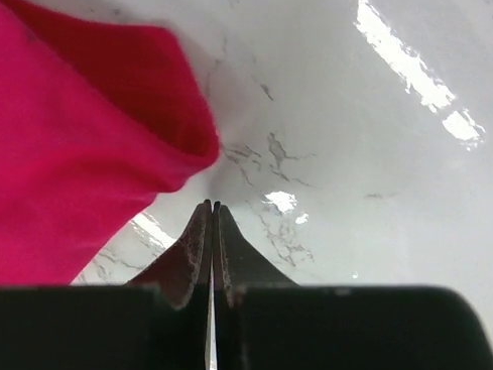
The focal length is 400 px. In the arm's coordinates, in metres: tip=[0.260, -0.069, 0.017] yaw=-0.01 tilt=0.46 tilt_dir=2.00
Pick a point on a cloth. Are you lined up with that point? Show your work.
Cloth: pixel (45, 122)
Spot straight below the gripper: (217, 202)
Offset right in the image ≈ -0.059 m
Offset up in the image ≈ 0.034 m
Image right, in the arm's axes = (cos(yaw), sin(yaw)) = (cos(-0.01), sin(-0.01)) = (1.000, -0.010)
Image up, in the arm's axes = (-sin(yaw), cos(yaw)) = (0.010, 1.000)
Move = offset right × image right + offset up × image up = -0.059 × (1.000, -0.010) + 0.034 × (0.010, 1.000) = (-0.059, 0.035) m
New position = tip + move = (0.260, -0.069) + (-0.059, 0.035) = (0.201, -0.034) m
Length of the move = √((-0.059)² + 0.035²) = 0.069 m
Lined up (within 0.02 m)? 0.069 ≥ 0.02, so no
